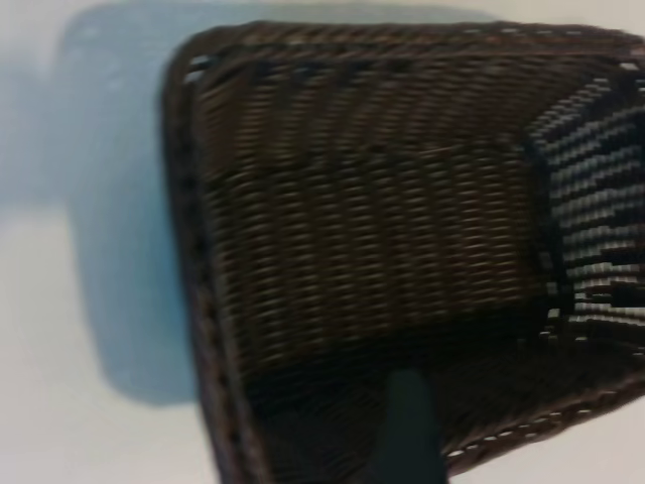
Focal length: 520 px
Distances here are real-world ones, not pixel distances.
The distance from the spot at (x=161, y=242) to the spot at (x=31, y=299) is 56 millimeters.
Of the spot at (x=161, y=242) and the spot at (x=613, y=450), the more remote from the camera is the spot at (x=613, y=450).
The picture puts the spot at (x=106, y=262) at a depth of 229 millimeters.
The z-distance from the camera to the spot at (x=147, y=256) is 237 millimeters.
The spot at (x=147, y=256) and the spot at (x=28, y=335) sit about 56 millimeters from each other.
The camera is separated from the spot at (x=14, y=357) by 213 millimeters.
